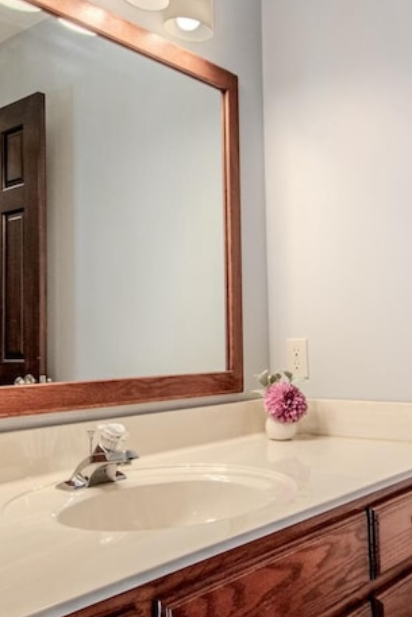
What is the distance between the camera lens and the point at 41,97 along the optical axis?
149 centimetres

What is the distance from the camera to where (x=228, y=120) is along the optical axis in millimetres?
2023

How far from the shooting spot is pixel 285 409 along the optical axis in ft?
6.09

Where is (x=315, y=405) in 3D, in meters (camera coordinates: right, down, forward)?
(0.31, 0.28, 2.01)

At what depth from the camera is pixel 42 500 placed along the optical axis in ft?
3.92

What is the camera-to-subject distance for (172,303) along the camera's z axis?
70.9 inches

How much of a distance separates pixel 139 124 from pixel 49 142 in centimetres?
32

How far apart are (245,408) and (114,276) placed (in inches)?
23.0

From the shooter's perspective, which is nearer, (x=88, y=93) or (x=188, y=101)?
(x=88, y=93)

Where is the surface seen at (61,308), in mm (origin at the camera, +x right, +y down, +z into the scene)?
(-318, 0, 1497)

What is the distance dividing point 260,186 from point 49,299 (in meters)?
0.91

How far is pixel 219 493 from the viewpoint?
140 cm

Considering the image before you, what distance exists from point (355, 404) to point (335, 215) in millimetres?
539

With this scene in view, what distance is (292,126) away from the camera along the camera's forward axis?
2119 millimetres

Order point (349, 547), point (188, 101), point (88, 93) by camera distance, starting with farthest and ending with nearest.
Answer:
point (188, 101) > point (88, 93) > point (349, 547)

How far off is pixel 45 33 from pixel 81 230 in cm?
43

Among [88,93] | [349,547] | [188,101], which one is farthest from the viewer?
[188,101]

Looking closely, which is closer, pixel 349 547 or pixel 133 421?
pixel 349 547

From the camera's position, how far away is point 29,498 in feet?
3.91

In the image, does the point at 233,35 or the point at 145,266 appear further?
the point at 233,35

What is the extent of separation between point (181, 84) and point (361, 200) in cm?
59

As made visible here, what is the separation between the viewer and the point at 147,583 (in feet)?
2.76

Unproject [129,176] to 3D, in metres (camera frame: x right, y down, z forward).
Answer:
(-0.19, -0.33, 1.72)
